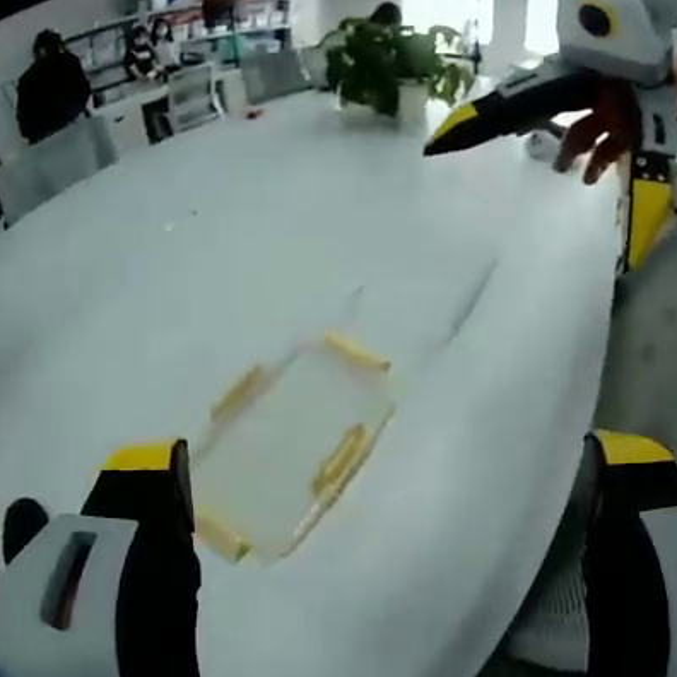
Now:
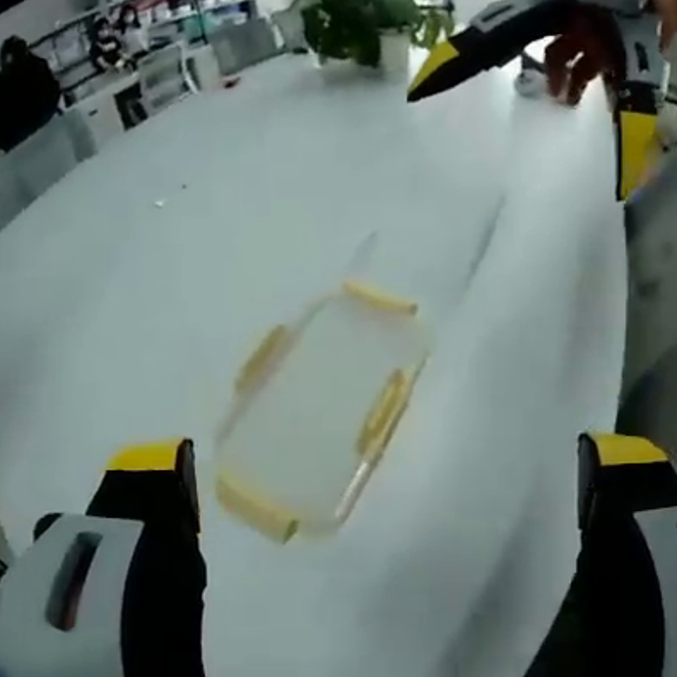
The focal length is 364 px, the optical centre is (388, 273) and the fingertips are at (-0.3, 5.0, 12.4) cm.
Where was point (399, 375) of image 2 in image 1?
[360, 429]
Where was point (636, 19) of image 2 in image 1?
[655, 90]
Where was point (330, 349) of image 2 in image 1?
[303, 394]
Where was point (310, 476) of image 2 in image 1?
[268, 507]
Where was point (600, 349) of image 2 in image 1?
[566, 421]
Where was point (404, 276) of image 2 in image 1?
[384, 332]
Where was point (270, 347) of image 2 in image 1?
[249, 384]
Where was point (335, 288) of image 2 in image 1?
[317, 337]
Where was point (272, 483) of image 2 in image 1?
[233, 508]
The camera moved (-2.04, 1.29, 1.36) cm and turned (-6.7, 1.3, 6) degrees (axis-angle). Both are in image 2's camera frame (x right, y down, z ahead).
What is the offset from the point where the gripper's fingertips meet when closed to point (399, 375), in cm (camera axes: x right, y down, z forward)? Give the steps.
Same point in image 1: (360, 429)
Lens distortion: small
With the camera's turn undone = (360, 429) rotated by (6.7, -1.3, -6) degrees = (367, 383)
Parallax in x = 367 - 399 = -32 px
Pixels from centre = 367 - 388 = -21 px
Depth = (focal length * move right - pixels from centre * move ahead) / parallax = (364 * (-2.04) - (-21) * 1.36) / (-32) = (-742.56 - (-28.56)) / (-32) = -714 / (-32) = 22.3 cm
Right of the camera ≈ 0.7 cm
Down from the camera ≈ 6.4 cm
From the fingertips = (right, down, depth) - fingertips = (0.7, 6.4, 22.3) - (-0.3, 5.0, 12.4) = (1.0, 1.4, 9.9) cm
Between the fingers? no
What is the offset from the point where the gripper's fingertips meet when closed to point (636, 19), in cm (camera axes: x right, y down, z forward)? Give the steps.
Same point in image 1: (655, 90)
Lens distortion: too large to triangulate
Estimated depth ≈ 14.3 cm
Right of the camera ≈ 15.4 cm
Down from the camera ≈ -15.7 cm
From the fingertips = (right, down, depth) - fingertips = (15.4, -15.7, 14.3) - (-0.3, 5.0, 12.4) = (15.7, -20.7, 1.9) cm
Between the fingers? no
